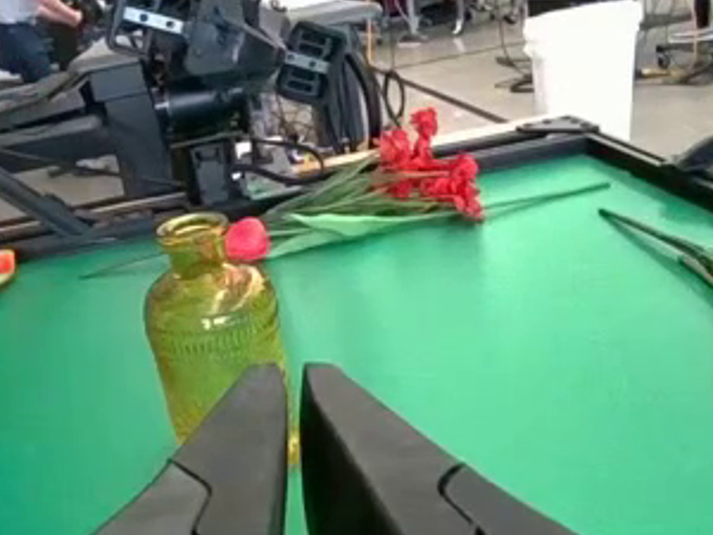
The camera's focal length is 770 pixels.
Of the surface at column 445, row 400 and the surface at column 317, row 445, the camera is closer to the surface at column 317, row 445.
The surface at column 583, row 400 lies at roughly 16.3 inches from the camera.
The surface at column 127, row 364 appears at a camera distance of 19.7 inches.
